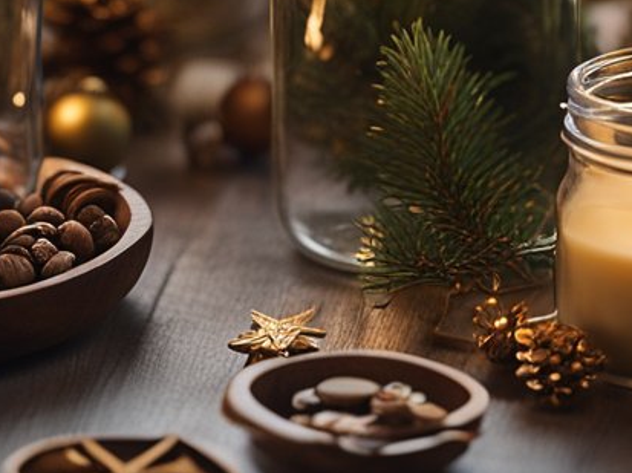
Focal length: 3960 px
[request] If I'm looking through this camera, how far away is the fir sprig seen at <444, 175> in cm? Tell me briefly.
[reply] About 93 cm from the camera.
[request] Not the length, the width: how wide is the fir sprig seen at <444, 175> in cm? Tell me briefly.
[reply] Probably around 4 cm.
